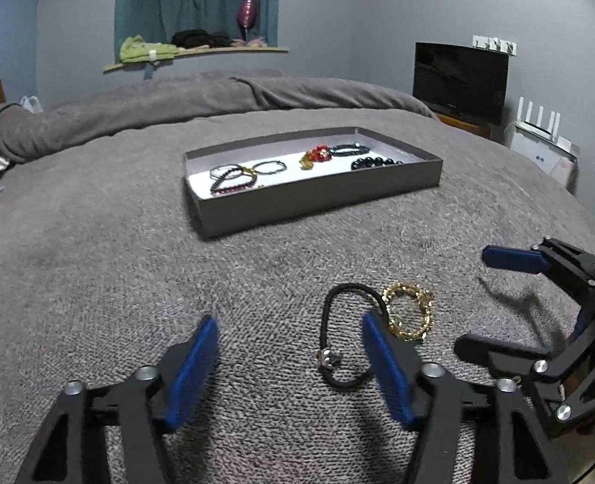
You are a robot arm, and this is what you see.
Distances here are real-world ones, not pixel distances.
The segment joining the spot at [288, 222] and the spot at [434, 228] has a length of 13cm.
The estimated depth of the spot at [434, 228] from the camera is 23cm.
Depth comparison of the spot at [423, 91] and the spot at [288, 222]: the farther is the spot at [423, 91].
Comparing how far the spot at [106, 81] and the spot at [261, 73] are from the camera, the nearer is the spot at [261, 73].
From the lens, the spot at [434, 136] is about 59cm away.
